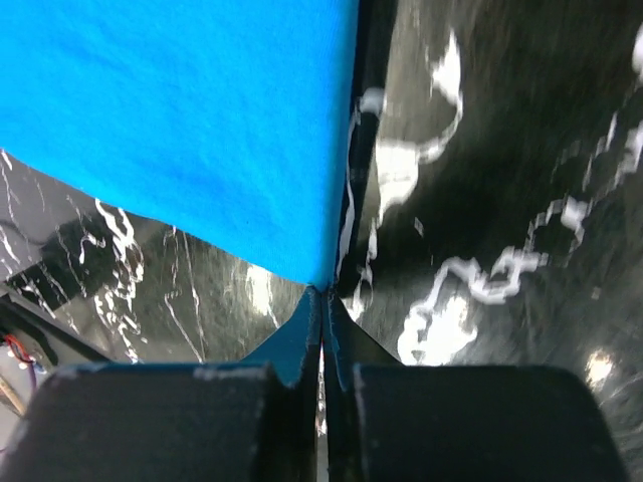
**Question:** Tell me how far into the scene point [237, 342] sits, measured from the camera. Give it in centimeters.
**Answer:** 21.3 centimeters.

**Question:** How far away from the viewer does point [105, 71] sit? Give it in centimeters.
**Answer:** 13.4 centimeters.

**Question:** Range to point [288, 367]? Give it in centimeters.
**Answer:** 7.6 centimeters.

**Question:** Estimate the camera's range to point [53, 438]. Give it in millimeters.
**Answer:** 30 millimeters.

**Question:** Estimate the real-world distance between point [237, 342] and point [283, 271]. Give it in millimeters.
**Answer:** 88 millimeters.

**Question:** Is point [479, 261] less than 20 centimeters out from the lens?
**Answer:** Yes.

